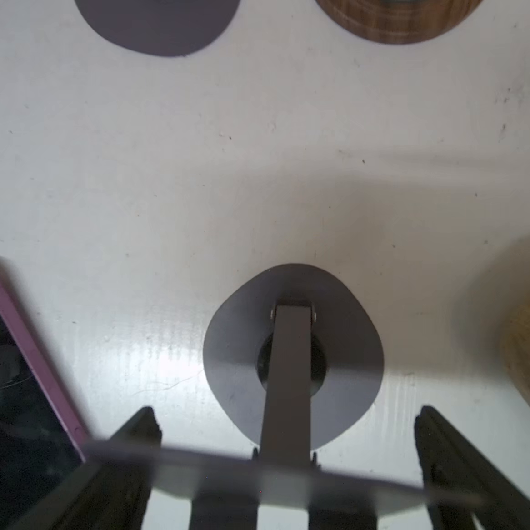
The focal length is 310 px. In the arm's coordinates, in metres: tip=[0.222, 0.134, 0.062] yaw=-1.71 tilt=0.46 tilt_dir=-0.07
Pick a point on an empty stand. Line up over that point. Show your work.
Empty stand: at (241, 348)
Spot straight below the gripper: (283, 427)
Gap right in the picture ≈ -0.022 m
Gap up in the picture ≈ 0.007 m
Picture right, in the arm's axes = (cos(yaw), sin(yaw)) = (cos(-1.71), sin(-1.71)) = (-0.139, -0.990)
Picture up, in the arm's axes = (-sin(yaw), cos(yaw)) = (0.990, -0.139)
Move = gap right × picture right + gap up × picture up = -0.022 × (-0.139, -0.990) + 0.007 × (0.990, -0.139) = (0.010, 0.021) m
Target = tip + move = (0.222, 0.134) + (0.010, 0.021) = (0.232, 0.155) m
Length of the move = √(0.010² + 0.021²) = 0.023 m
Lined up to begin with (within 0.02 m)? 0.023 ≥ 0.02, so no
